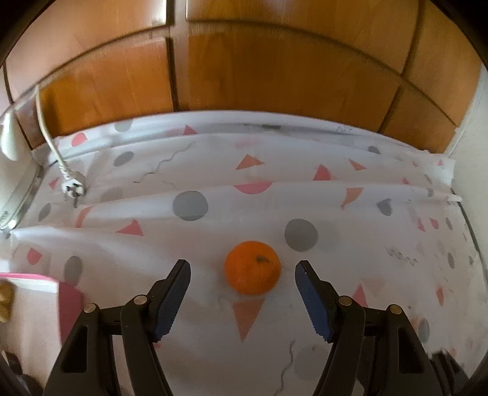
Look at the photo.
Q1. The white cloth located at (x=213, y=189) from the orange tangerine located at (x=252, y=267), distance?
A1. 76 mm.

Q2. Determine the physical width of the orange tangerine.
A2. 39 mm.

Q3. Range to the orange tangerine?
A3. 114 mm.

